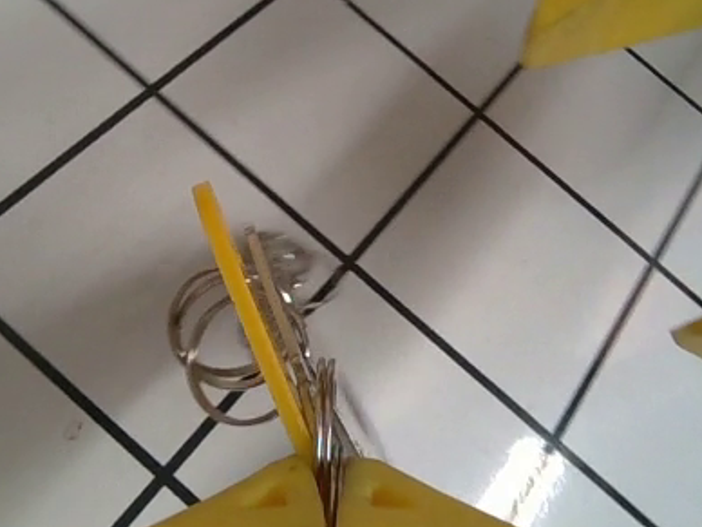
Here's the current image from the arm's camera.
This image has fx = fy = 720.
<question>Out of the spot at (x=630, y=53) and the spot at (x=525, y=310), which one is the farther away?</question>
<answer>spot at (x=630, y=53)</answer>
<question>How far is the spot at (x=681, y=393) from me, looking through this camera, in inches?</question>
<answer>11.7</answer>
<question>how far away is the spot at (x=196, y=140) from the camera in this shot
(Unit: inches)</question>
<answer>10.5</answer>
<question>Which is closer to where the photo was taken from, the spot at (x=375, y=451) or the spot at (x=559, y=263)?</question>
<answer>spot at (x=375, y=451)</answer>
